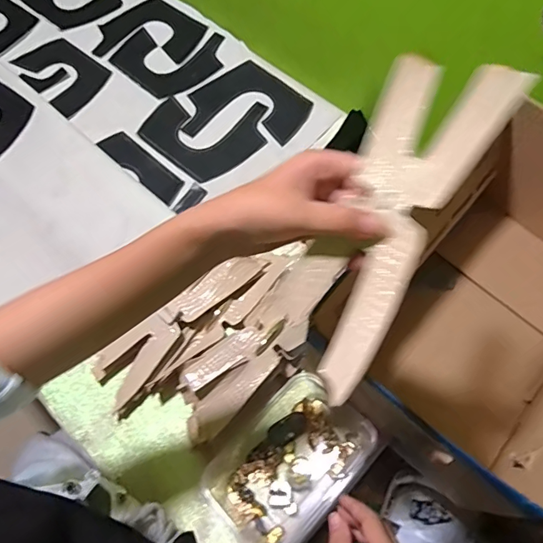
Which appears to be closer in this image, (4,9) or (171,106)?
(171,106)

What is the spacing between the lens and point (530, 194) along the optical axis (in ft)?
1.862

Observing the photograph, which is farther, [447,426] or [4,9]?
[4,9]

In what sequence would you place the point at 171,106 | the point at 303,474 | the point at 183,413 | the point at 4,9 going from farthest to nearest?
the point at 4,9 → the point at 171,106 → the point at 183,413 → the point at 303,474

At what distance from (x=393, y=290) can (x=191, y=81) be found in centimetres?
65.7

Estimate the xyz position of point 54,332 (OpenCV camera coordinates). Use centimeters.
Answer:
(-14.9, 4.2, 31.5)

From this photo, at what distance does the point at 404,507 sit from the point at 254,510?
0.206 m

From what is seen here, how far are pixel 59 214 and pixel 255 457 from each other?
44.0 cm

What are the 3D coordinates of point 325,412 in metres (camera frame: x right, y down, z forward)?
(0.064, 0.165, 0.529)

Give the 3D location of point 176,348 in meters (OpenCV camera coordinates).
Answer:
(-0.117, 0.096, 0.564)

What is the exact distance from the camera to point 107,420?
1.846 feet

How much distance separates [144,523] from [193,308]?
0.241m

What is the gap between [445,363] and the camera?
542mm

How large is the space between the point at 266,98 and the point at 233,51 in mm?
127

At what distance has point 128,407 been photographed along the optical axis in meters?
0.550

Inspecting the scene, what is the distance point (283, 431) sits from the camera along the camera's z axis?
52.4cm

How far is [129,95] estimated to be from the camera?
777 mm

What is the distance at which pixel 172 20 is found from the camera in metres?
0.862

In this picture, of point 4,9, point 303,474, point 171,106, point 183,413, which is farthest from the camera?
point 4,9

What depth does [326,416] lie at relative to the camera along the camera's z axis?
0.525 meters

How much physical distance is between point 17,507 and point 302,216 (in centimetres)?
21.0

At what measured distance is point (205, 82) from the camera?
2.587 ft
